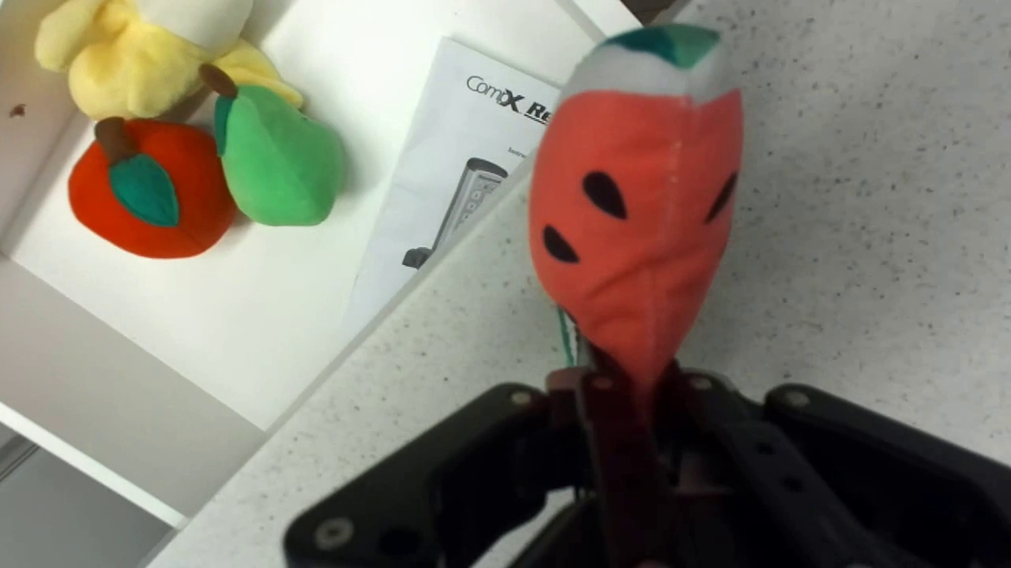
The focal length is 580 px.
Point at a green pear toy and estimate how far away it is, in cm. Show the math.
Position in the image: (279, 148)
Opposite edges: (219, 153), (328, 129)
Size in pixels = sqrt((328 - 219)**2 + (153 - 129)**2) = 112 px
Real size ~ 6.0 cm
Distance from the camera = focal length * real size / size in pixels = 580 * 6.0 / 112 = 31.1 cm
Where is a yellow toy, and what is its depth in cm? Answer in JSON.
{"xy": [131, 46], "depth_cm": 28.7}
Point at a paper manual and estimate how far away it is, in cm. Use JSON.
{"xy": [486, 107], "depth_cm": 33.6}
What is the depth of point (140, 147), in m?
0.310
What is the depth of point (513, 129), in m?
0.339
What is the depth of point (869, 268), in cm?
20.2
